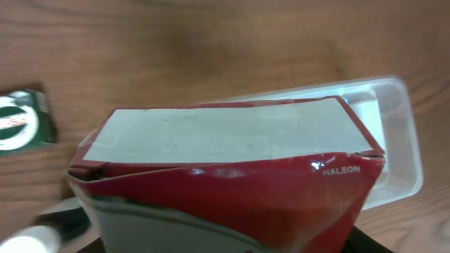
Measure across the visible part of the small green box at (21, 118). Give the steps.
Real size ~ 6.4 cm
Edge pixels: (15, 90), (28, 148)
Size in pixels = sqrt((28 - 15)**2 + (148 - 90)**2) = 59 px
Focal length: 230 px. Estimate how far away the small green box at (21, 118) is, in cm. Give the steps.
Distance from the camera = focal length * real size / size in pixels = 230 * 6.4 / 59 = 24.9 cm
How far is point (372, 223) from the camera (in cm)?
34.1
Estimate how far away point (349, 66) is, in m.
0.347
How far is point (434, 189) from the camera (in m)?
0.365
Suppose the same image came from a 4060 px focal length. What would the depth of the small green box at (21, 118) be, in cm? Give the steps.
Distance from the camera = focal length * real size / size in pixels = 4060 * 6.4 / 59 = 440.4 cm
